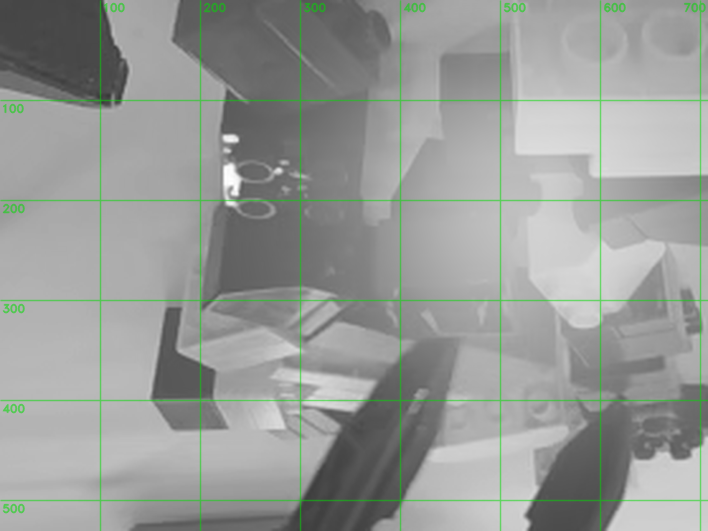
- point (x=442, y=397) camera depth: 263 mm.
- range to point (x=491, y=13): 183 mm.
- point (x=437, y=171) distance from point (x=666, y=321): 71 mm.
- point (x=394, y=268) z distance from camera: 216 mm.
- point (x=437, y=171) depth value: 218 mm.
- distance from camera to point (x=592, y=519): 301 mm.
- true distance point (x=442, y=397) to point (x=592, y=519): 74 mm.
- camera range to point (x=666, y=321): 240 mm.
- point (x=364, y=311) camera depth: 245 mm.
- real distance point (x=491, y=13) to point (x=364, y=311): 87 mm.
